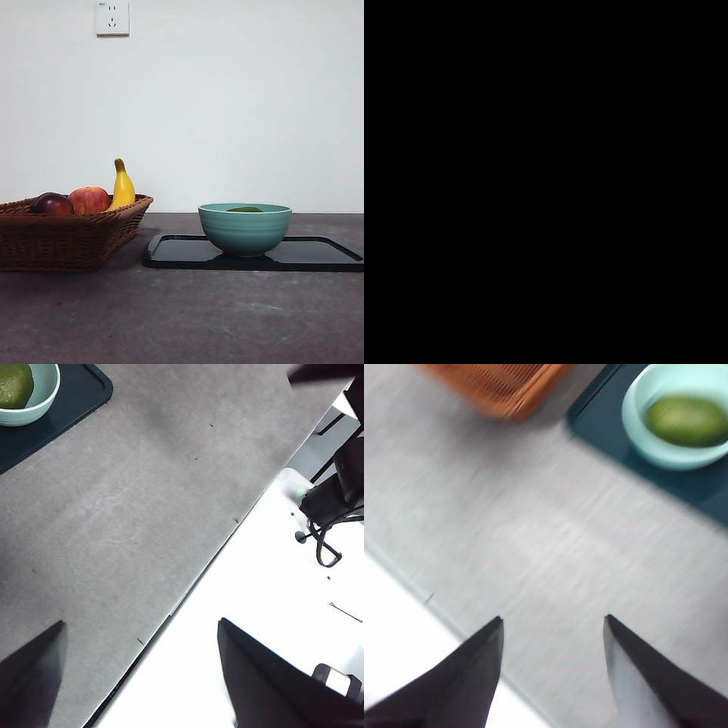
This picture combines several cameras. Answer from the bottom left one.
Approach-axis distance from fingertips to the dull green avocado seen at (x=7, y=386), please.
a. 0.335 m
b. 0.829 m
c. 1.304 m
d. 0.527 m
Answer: a
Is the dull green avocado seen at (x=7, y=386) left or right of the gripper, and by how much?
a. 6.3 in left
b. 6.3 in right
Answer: a
